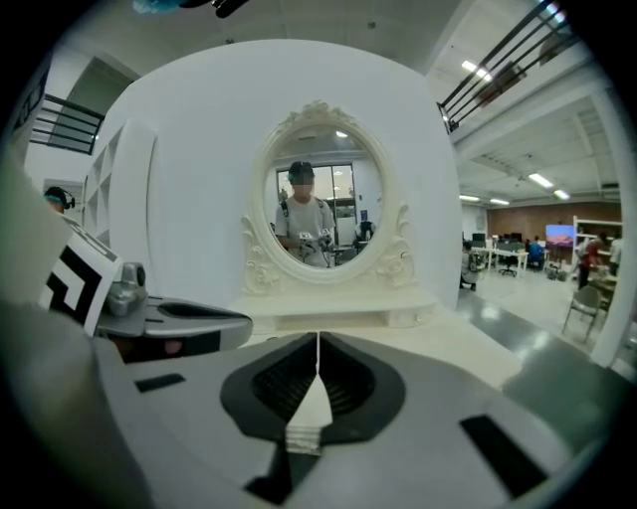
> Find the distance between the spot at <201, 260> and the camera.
roughly 580 millimetres
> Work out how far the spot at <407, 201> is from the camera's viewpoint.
roughly 519 millimetres
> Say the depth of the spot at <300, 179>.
roughly 533 millimetres
